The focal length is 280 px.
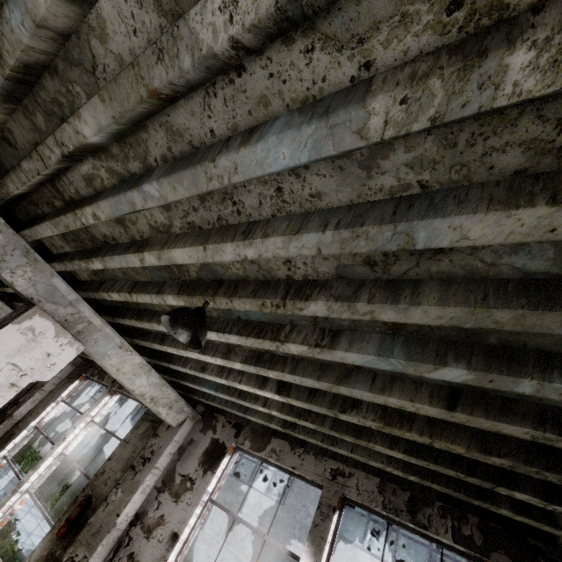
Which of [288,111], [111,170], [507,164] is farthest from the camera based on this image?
[111,170]

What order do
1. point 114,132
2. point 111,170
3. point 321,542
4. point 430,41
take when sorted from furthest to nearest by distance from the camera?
point 321,542, point 111,170, point 114,132, point 430,41

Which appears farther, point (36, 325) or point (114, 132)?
point (36, 325)

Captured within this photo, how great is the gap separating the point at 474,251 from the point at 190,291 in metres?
2.30

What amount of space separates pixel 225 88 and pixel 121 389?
308 inches

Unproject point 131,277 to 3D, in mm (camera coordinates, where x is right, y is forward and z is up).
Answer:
(-1857, 3484, 38)

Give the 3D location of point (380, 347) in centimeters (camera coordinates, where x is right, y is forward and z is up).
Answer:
(72, 203, -48)

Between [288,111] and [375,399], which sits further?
[375,399]

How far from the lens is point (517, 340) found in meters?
1.60

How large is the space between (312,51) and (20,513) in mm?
17241

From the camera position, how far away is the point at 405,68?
1023mm

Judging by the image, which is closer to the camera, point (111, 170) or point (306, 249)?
point (306, 249)

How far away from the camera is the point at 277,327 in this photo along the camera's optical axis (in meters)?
2.60

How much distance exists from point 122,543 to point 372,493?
12.5 feet

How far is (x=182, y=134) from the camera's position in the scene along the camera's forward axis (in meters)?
1.73

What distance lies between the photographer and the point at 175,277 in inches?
116

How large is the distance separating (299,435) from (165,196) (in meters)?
3.62

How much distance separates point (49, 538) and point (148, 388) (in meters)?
3.01

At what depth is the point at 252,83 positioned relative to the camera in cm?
135

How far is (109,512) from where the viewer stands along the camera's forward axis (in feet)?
14.5

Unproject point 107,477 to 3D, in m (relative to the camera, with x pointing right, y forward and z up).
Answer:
(-3.23, 5.24, -3.66)

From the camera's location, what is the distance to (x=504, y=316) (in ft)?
4.45

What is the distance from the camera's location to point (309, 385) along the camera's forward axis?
9.17 ft
